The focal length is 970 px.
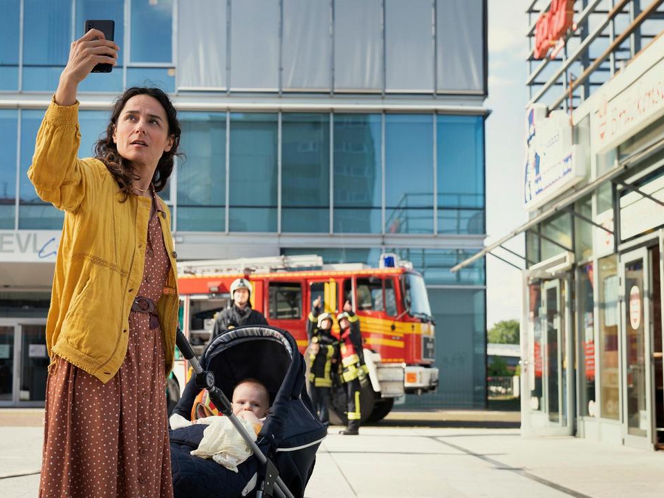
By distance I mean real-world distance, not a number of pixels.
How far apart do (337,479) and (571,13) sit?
9.40 m

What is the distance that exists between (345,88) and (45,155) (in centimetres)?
2188

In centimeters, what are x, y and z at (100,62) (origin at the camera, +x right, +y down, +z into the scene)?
(-66, -53, 277)

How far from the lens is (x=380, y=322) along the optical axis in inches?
639

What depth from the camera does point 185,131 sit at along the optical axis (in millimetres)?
24062

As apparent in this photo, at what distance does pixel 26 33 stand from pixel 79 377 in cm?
2315

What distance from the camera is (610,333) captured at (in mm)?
13055

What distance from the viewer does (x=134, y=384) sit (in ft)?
9.71

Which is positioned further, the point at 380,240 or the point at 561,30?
the point at 380,240

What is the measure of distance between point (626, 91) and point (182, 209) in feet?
44.6

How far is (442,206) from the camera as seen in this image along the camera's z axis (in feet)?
77.7

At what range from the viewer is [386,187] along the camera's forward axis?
23.7 m

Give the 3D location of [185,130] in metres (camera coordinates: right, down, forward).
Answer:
(-3.62, -2.92, 23.94)

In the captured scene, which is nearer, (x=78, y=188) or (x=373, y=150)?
(x=78, y=188)

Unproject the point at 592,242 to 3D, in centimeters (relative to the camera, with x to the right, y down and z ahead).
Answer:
(369, -9, 1388)

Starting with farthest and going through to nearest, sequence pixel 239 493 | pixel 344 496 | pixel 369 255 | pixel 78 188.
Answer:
pixel 369 255
pixel 344 496
pixel 239 493
pixel 78 188

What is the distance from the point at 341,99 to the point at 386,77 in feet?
4.21

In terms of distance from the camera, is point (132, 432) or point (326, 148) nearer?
point (132, 432)

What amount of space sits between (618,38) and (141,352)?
10.8 metres

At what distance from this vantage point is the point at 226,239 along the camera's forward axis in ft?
76.5

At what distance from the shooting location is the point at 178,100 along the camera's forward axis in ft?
77.9

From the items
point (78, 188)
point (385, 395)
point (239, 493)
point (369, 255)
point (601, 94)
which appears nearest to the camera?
point (78, 188)

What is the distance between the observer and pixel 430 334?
17.0m
